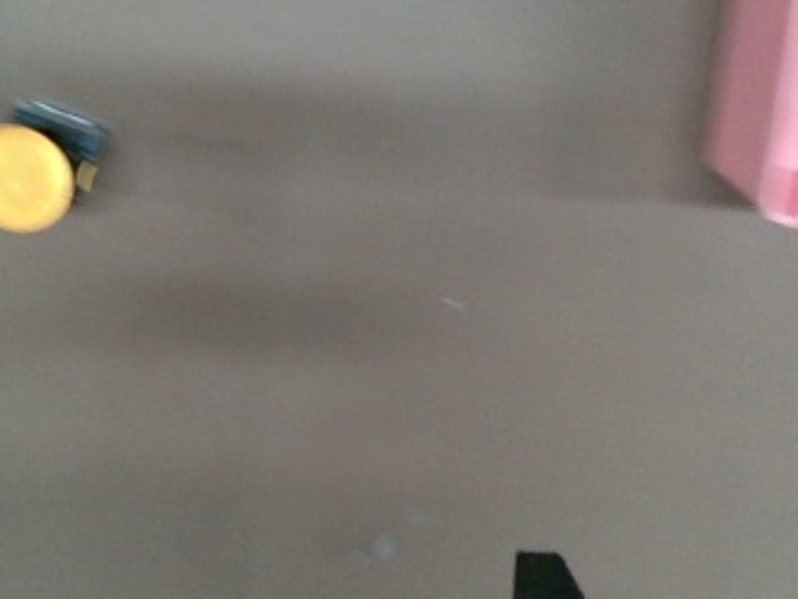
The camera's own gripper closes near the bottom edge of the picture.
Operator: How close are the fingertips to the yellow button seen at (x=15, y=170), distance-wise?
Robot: 21.9 cm
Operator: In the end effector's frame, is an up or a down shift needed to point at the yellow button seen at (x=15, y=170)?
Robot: up
